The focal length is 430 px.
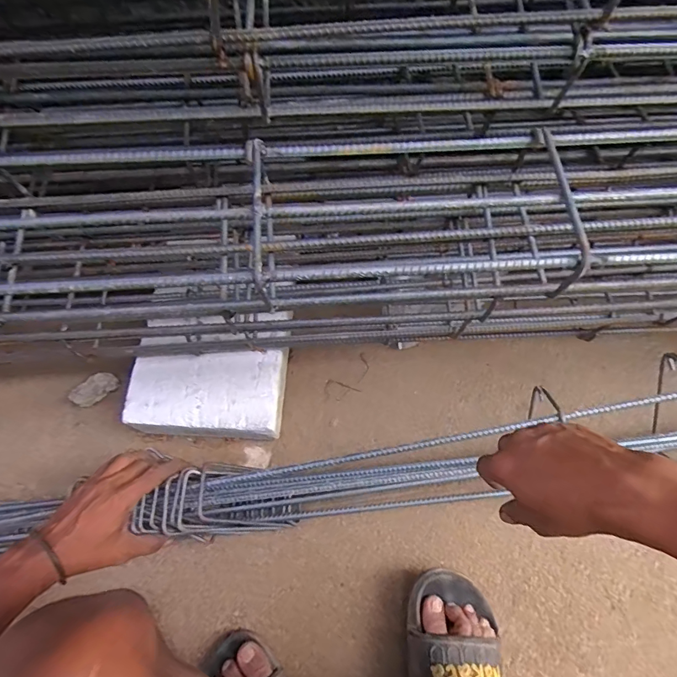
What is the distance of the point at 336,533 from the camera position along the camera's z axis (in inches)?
22.46

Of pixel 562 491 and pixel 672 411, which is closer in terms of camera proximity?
pixel 562 491

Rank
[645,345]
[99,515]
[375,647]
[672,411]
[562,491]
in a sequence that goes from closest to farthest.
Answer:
[562,491] → [99,515] → [375,647] → [672,411] → [645,345]

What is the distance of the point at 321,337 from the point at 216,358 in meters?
0.173

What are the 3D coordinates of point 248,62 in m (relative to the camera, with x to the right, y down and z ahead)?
(-0.071, -0.217, 0.336)

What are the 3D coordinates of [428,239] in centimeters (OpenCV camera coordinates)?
(8.5, -9.3, 40.2)

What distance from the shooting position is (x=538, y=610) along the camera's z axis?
53.5cm

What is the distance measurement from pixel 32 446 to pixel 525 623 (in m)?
0.727

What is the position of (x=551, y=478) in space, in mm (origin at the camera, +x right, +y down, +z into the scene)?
(143, 94, 285)

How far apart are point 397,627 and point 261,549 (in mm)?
198

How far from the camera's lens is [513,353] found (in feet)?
2.228

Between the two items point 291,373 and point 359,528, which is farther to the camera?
point 291,373

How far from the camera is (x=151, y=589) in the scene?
54.6 centimetres

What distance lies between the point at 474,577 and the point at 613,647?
176mm

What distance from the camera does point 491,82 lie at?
1.375 feet

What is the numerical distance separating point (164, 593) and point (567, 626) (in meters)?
0.509

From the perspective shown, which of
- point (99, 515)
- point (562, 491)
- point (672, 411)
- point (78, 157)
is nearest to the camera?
point (562, 491)

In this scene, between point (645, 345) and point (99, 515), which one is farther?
point (645, 345)

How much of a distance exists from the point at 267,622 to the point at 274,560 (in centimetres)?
6.9

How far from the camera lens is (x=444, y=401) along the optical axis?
64.2 centimetres

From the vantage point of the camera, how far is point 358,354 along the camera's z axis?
0.670 metres

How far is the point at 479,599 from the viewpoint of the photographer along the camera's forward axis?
1.680 ft

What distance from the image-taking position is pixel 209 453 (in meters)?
0.620
